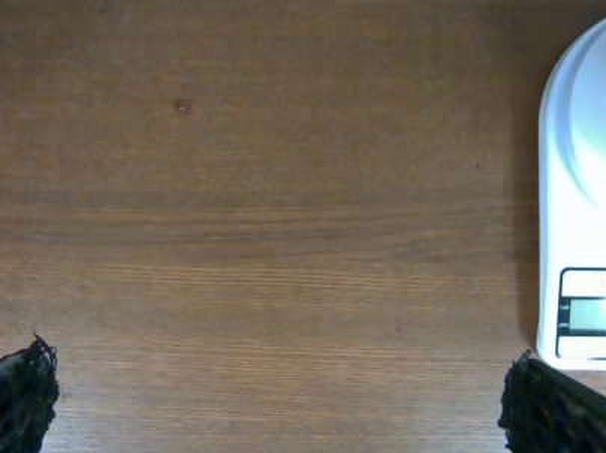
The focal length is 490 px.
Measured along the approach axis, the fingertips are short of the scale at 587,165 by 18.9 centimetres.
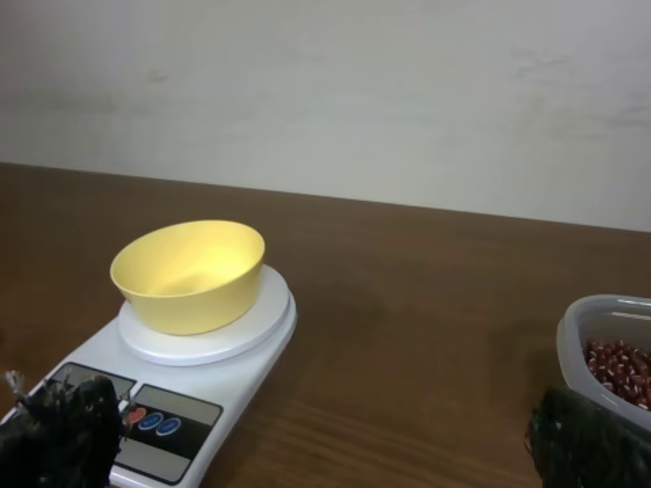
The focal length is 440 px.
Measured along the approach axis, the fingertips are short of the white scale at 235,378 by 17.4 centimetres.
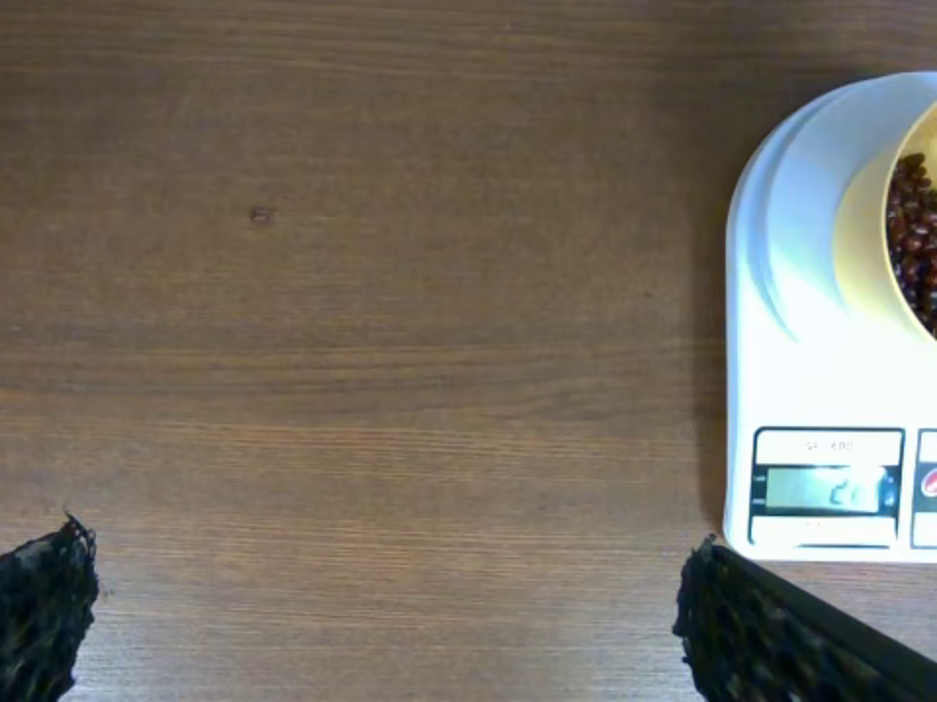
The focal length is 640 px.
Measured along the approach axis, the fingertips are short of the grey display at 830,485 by 16.1 centimetres.
